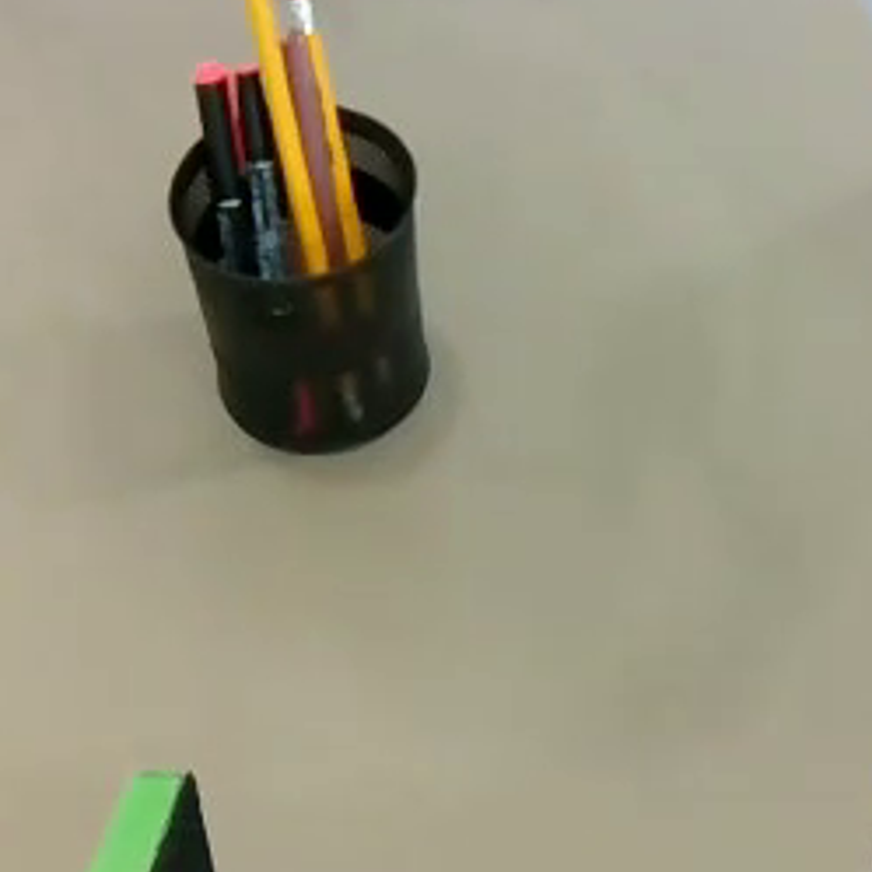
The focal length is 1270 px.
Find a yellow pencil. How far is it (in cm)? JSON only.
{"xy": [288, 155], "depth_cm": 41.2}
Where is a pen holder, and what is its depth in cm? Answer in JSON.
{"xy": [320, 355], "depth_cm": 42.2}
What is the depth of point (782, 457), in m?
0.469
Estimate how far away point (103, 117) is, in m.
0.568
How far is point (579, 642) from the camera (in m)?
0.426
